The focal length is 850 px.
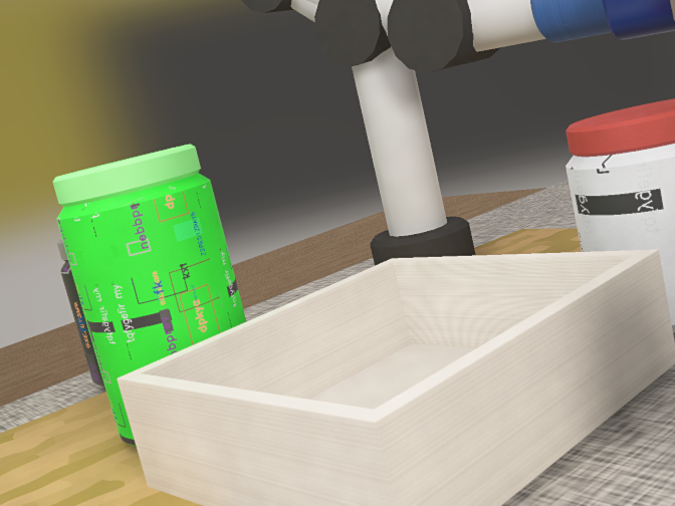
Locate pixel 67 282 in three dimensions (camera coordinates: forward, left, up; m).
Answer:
(0.533, 0.171, -0.019)

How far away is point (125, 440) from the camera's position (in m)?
0.423

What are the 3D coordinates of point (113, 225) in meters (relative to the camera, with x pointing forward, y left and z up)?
(0.389, 0.104, 0.013)

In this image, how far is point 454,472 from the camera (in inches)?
10.94

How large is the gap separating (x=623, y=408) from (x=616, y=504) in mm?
78

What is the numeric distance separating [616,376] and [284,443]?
143 millimetres

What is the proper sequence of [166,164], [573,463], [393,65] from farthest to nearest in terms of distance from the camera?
[393,65], [166,164], [573,463]

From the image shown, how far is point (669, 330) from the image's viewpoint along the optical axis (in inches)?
14.95

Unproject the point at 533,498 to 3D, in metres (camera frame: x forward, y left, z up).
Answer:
(0.299, -0.068, -0.085)

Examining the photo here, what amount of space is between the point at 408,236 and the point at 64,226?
0.305 meters

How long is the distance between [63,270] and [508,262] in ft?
0.922

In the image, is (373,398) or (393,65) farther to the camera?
(393,65)

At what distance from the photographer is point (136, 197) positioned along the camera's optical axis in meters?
0.390

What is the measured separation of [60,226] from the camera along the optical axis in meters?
0.407

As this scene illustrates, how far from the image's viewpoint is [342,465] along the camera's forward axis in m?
0.271

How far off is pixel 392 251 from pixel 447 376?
368 millimetres

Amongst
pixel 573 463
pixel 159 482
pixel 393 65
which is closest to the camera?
pixel 573 463

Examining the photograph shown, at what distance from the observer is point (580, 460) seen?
1.048ft

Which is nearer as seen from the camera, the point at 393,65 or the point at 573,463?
the point at 573,463

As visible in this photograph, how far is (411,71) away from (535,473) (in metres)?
0.394

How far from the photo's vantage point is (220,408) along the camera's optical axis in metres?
0.314

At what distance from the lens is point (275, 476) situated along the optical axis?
301 mm
